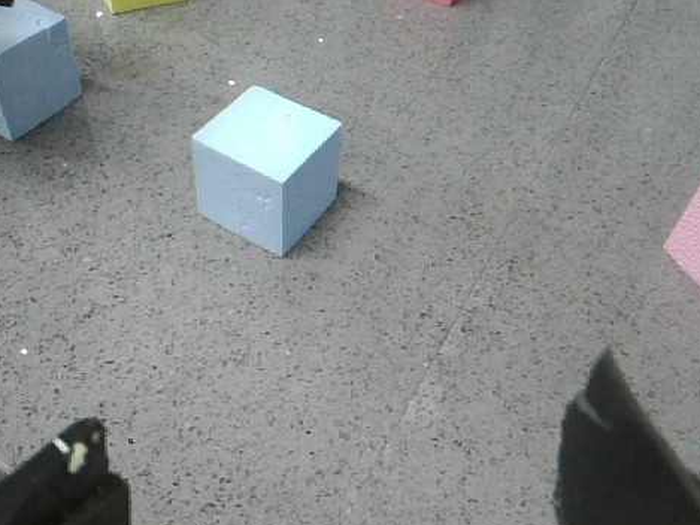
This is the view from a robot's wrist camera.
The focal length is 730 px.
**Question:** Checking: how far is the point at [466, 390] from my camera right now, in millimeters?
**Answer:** Depth: 369 millimeters.

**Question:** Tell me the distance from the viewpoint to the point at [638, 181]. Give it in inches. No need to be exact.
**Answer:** It's roughly 19 inches from the lens.

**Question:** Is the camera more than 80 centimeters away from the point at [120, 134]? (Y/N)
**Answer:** N.

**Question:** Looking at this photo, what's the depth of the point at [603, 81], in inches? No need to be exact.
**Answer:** That's 22 inches.

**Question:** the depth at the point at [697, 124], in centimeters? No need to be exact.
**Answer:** Somewhere near 53 centimeters.

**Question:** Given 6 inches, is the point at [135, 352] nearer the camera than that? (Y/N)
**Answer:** N.

